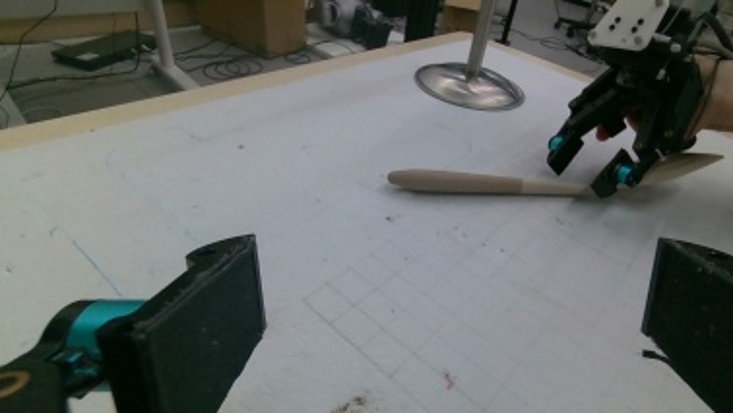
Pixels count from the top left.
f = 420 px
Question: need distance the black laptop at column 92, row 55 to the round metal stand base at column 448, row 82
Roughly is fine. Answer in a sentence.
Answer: The Euclidean distance from the black laptop at column 92, row 55 to the round metal stand base at column 448, row 82 measures 1901 millimetres.

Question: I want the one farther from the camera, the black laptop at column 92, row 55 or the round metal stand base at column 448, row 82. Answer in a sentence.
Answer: Comparing the black laptop at column 92, row 55 with the round metal stand base at column 448, row 82, the object at greater depth is the black laptop.

